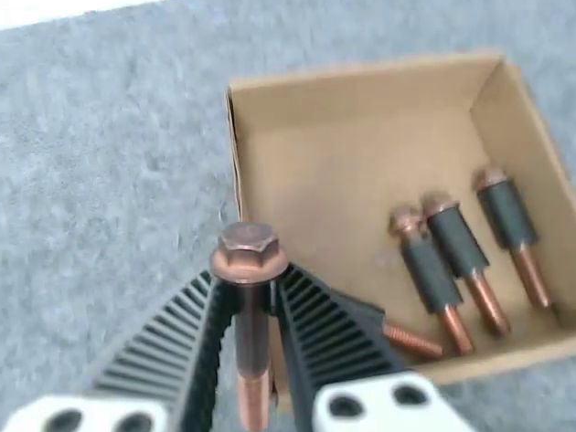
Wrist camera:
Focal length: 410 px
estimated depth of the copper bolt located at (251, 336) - 12 cm
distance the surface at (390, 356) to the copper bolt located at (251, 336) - 5 cm
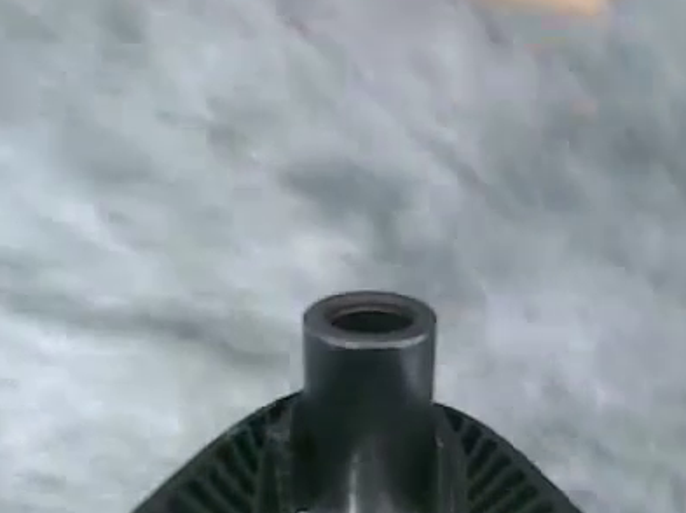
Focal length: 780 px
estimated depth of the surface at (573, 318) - 18 cm
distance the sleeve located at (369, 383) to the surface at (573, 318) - 9 cm
